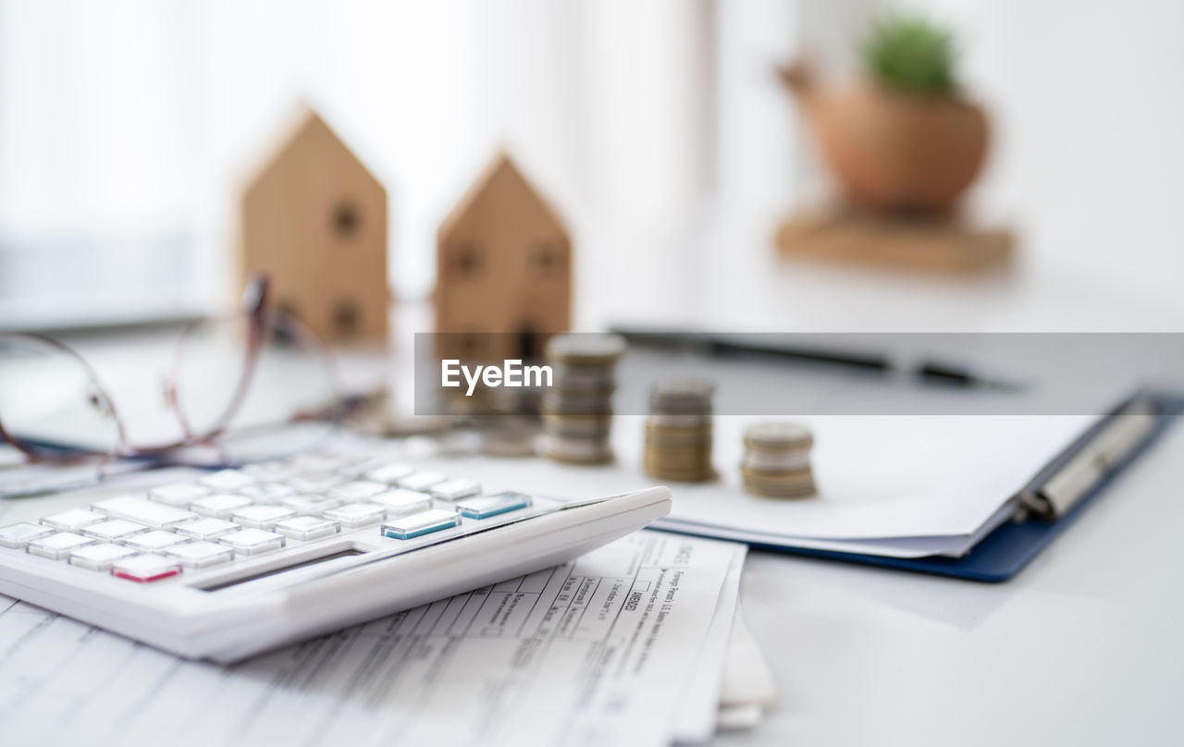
Check if the black pen at [807, 354] is closer to camera than the calculator key at [143, 511].

no

Checking: how far is the silver coin at [585, 349] from the black pen at [807, 354], in centimeters? Number only.

14.0

distance camera point [104, 464]
Report lengths in centimeters. Number only.

47.6

what's the real distance the terracotta pot at [894, 141] to the navy blue clipboard at [1011, 532]
Report lengths in centimeters. Number only.

45.5

quick q: the silver coin at [585, 349] under 20 centimetres from the cam?

no

